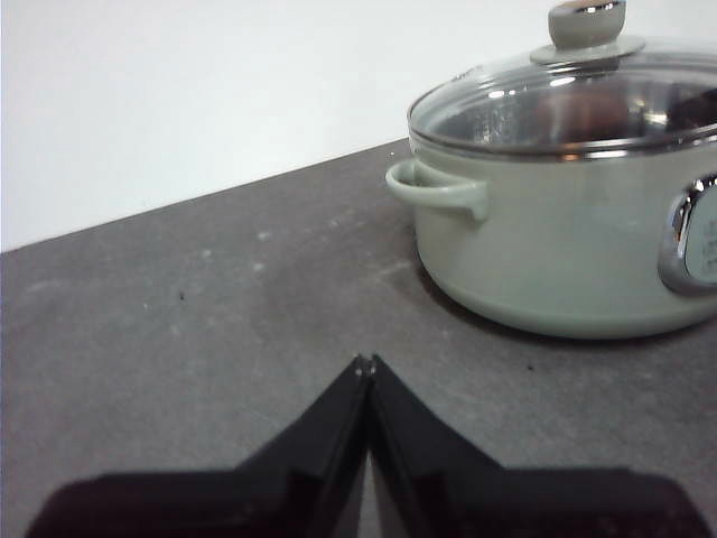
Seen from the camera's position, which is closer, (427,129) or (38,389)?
(427,129)

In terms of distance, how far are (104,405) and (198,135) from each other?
17.40 inches

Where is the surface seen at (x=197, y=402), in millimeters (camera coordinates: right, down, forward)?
(-118, 93, 356)

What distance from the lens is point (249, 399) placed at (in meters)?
0.349

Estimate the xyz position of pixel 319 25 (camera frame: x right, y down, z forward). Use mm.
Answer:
(-64, -335, 701)

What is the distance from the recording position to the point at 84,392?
0.386 meters

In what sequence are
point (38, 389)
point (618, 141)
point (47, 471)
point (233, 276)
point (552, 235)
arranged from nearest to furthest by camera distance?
point (618, 141) → point (552, 235) → point (47, 471) → point (38, 389) → point (233, 276)

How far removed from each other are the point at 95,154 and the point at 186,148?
4.44 inches

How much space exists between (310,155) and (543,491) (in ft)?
2.488

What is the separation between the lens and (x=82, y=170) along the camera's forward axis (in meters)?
0.671

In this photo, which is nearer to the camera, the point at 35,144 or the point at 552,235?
the point at 552,235

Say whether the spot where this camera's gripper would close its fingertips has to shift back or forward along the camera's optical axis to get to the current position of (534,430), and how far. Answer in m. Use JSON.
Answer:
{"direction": "forward", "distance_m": 0.154}

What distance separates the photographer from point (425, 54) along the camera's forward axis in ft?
2.537

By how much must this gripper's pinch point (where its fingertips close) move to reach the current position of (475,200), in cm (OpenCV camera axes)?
(6.3, -6.7, 15.9)

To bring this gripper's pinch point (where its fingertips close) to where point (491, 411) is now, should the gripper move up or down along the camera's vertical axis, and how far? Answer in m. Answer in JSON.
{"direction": "down", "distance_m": 0.058}

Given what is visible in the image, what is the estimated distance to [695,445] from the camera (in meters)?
0.261

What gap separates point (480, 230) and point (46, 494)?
30.8 cm

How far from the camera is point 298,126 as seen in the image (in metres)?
0.751

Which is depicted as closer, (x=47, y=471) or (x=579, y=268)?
(x=579, y=268)

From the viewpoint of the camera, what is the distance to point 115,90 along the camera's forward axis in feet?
2.120

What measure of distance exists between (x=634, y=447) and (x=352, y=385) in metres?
0.222

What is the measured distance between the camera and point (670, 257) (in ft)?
0.897

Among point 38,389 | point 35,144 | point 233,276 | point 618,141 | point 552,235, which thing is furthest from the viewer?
point 35,144

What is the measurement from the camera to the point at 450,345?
14.17 inches

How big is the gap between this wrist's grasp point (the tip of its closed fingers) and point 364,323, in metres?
0.268

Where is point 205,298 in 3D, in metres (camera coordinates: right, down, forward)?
(-0.150, 0.027, 0.475)

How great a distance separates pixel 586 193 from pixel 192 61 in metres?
0.573
